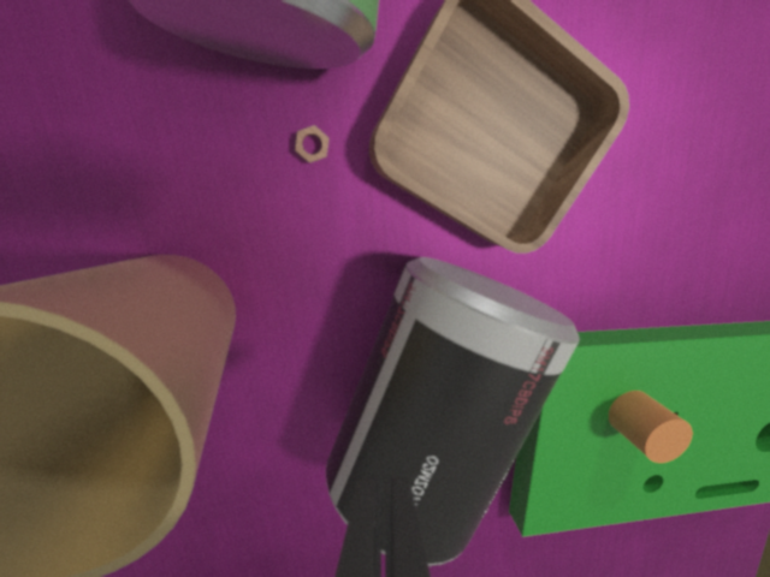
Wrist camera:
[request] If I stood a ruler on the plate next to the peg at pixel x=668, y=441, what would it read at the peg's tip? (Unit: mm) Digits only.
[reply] 26
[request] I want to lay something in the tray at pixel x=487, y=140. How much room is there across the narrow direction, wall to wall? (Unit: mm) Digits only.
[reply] 73
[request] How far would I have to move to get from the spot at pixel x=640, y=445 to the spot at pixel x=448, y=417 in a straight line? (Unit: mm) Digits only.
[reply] 128
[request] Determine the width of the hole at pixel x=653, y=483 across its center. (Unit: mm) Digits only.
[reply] 14
